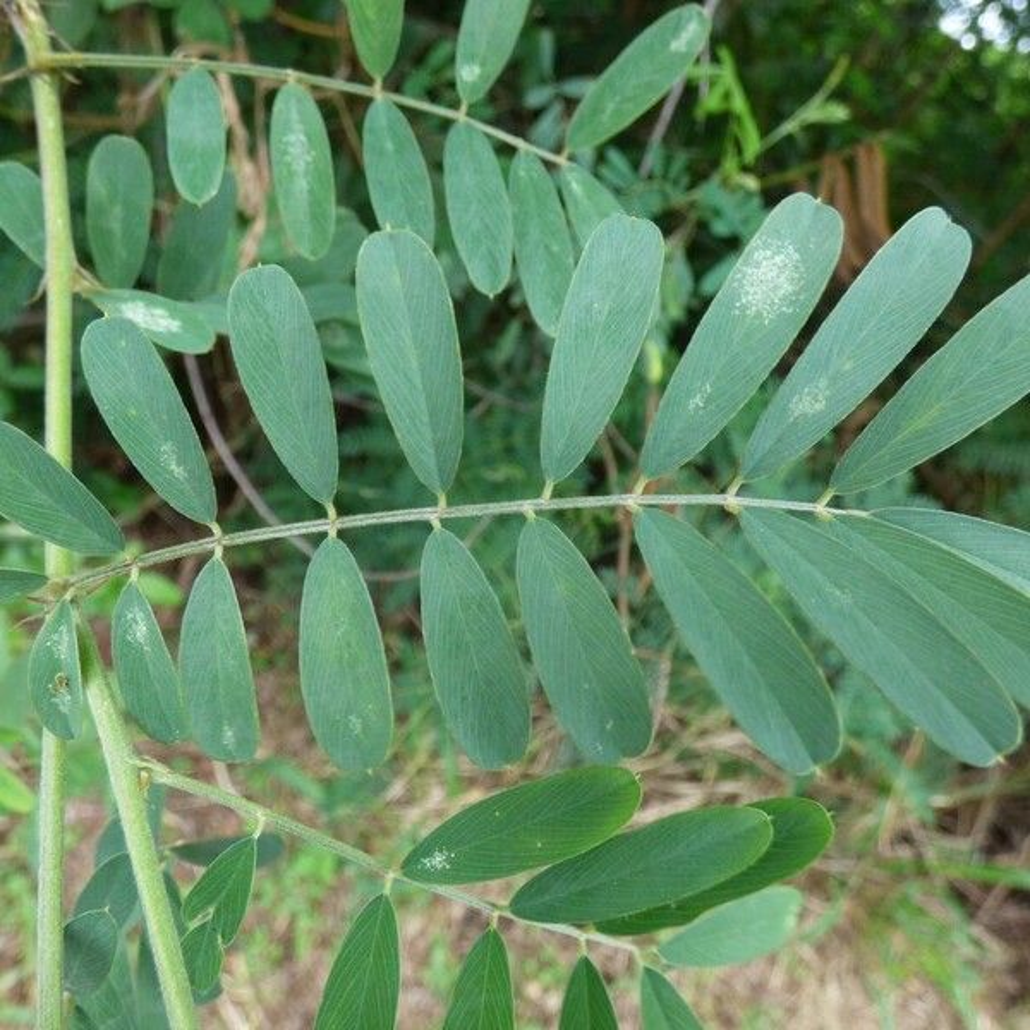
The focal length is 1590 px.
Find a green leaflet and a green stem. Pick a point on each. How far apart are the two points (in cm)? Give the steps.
Green leaflet: pixel (744, 328), depth ≈ 21.6 cm
Green stem: pixel (431, 514), depth ≈ 22.6 cm
Difference across the image ≈ 5.0 cm
Depth difference = 22.6 - 21.6 = 1.0 cm
Distance = sqrt(difference across the image^2 + depth difference^2) = sqrt(5.0^2 + 1.0^2) = 5.1 cm
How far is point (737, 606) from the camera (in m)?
0.213
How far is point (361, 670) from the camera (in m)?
0.223
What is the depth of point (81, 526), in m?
0.231
